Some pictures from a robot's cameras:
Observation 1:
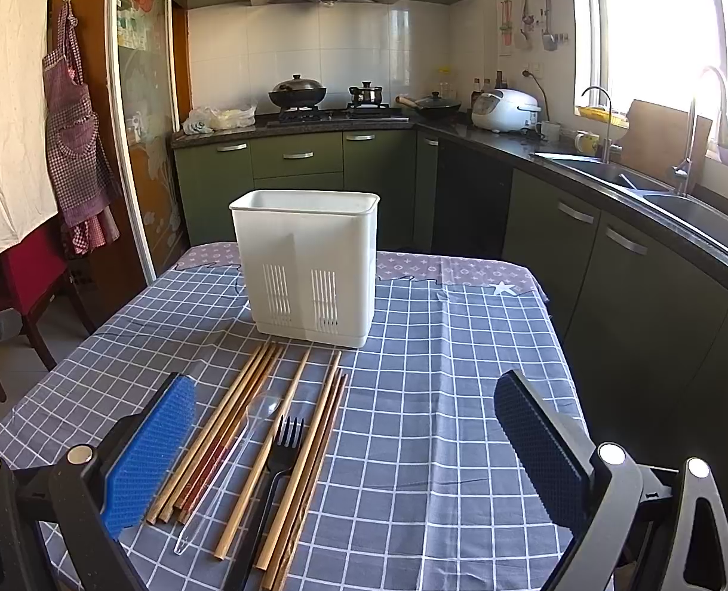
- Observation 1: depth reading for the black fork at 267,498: 24.4 centimeters.
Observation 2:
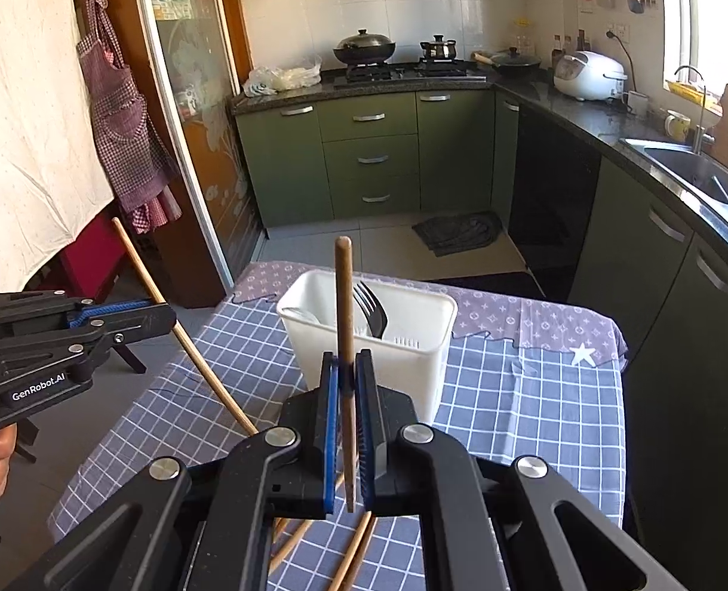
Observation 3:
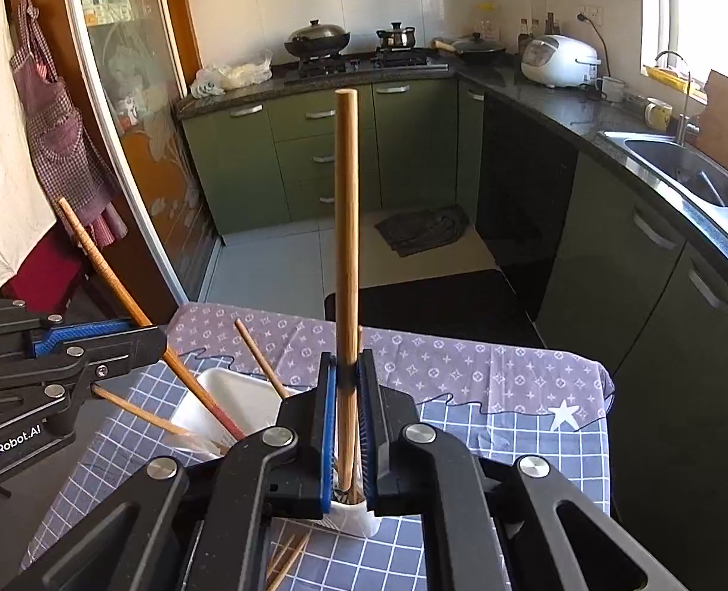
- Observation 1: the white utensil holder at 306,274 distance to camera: 36.0 centimeters.
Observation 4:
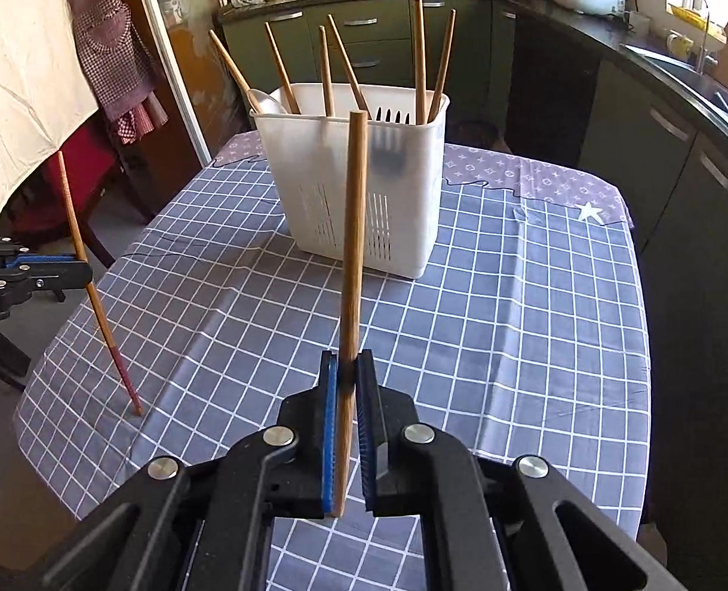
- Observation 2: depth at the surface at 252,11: 158.1 centimeters.
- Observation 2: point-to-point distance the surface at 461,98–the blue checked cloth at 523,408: 158.1 centimeters.
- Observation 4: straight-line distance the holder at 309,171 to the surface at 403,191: 7.7 centimeters.
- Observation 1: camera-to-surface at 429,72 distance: 210.3 centimeters.
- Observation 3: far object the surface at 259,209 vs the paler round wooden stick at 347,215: The surface at 259,209.
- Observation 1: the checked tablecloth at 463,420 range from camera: 31.5 centimeters.
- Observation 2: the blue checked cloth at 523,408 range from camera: 37.6 centimeters.
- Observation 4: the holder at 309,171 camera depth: 27.3 centimeters.
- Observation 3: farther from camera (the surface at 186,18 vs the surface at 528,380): The surface at 186,18.
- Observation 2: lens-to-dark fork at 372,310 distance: 32.4 centimeters.
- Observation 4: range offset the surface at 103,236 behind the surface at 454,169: 112.1 centimeters.
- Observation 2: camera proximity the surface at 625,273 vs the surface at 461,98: The surface at 625,273.
